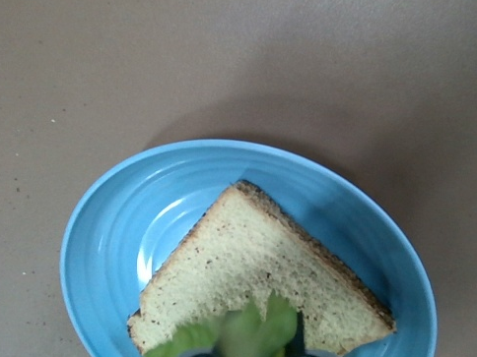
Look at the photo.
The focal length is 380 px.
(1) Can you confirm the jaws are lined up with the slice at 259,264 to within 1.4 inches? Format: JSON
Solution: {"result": true}
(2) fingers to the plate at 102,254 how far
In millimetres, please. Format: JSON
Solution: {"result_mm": 103}
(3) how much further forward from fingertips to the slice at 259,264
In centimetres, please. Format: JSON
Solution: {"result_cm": 2.6}
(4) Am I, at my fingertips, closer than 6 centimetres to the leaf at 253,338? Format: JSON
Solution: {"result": true}
